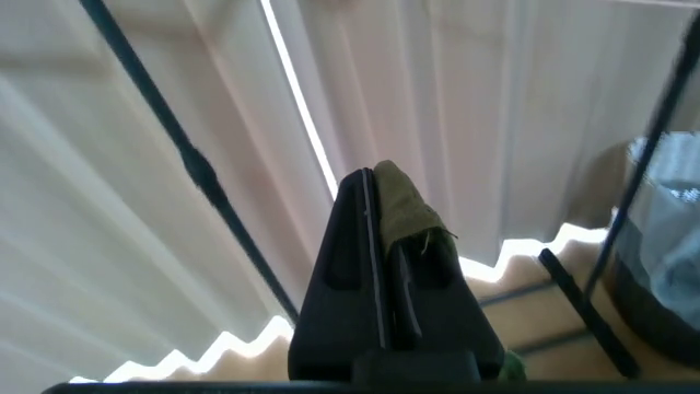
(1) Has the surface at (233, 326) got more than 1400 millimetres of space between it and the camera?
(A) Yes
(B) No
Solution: B
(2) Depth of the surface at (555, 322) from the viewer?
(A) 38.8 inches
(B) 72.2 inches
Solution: A
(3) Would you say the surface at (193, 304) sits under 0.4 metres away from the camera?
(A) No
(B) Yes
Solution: A
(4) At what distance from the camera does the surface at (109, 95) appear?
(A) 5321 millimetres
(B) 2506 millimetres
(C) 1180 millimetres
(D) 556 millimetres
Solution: D
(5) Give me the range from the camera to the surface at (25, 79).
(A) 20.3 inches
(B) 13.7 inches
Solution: A
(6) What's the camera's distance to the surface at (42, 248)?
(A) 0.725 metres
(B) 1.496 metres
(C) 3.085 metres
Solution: A
